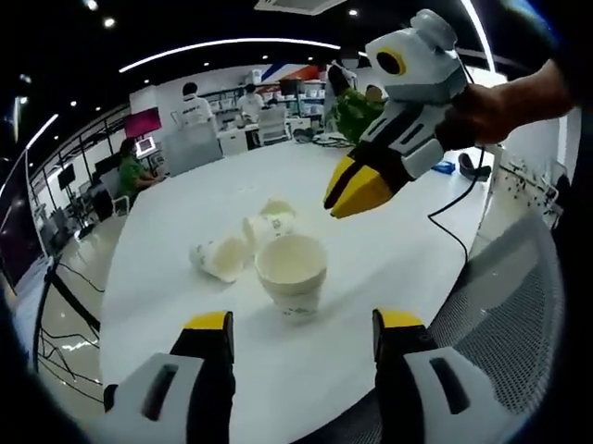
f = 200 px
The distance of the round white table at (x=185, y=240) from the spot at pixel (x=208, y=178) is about 18.8 inches.
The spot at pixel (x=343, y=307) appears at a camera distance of 9.9 inches.
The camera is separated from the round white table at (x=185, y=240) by 16.4 inches.
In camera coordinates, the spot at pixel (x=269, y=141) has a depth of 116.1 inches.
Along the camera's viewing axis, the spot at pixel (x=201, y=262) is 11.5 inches out.
